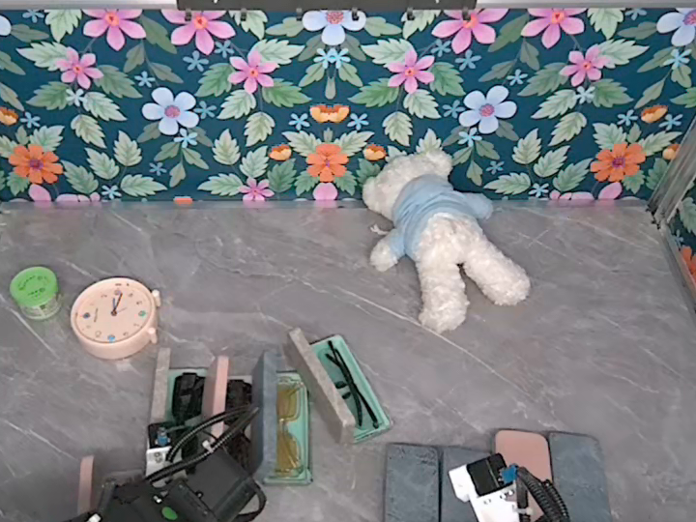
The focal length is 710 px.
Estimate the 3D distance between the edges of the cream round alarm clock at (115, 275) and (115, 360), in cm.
13.1
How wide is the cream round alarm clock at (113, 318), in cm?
13.1
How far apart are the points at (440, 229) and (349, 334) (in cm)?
20.9
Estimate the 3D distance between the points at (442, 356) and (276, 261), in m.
0.30
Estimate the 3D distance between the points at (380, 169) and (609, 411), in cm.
50.9
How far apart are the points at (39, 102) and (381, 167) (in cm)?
55.6
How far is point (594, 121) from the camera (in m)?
1.14
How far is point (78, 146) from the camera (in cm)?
116.2
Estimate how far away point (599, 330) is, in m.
1.07
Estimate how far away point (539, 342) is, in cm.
105.1
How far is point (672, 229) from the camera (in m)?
1.25
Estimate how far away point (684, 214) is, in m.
1.22
